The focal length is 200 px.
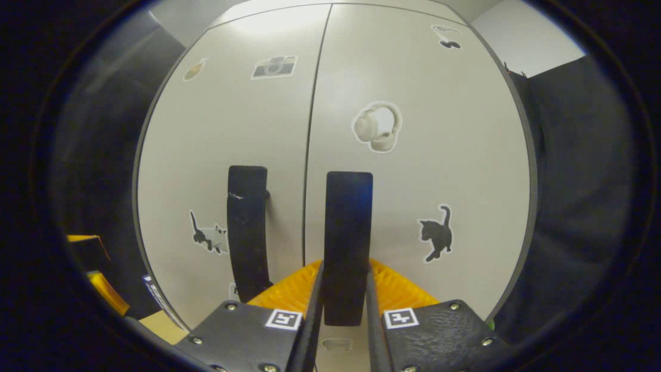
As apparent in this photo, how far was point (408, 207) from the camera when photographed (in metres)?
0.152

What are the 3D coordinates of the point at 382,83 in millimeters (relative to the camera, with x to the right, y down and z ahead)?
(51, -116, 161)

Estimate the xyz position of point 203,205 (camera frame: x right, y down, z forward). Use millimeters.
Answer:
(-133, 24, 168)

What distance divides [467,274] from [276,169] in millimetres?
226

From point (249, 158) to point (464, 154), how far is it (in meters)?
0.205

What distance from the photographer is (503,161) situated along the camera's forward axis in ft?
0.471

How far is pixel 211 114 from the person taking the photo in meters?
0.172

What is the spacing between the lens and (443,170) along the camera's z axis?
15.1 centimetres

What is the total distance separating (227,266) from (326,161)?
16.1 centimetres

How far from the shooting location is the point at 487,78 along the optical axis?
0.488 ft

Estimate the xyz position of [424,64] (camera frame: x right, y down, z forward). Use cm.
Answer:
(10.6, -15.8, 15.8)

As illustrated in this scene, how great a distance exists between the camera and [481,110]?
0.149 metres

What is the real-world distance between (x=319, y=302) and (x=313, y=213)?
8.4 centimetres

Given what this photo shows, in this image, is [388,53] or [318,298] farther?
[388,53]

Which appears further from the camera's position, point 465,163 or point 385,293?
point 465,163

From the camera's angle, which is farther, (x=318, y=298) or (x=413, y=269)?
(x=413, y=269)

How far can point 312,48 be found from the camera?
6.70 inches

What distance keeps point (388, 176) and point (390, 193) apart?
0.017m

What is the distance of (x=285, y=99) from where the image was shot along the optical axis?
0.167 m

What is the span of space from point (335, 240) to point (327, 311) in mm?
71

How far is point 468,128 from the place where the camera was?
15.0cm
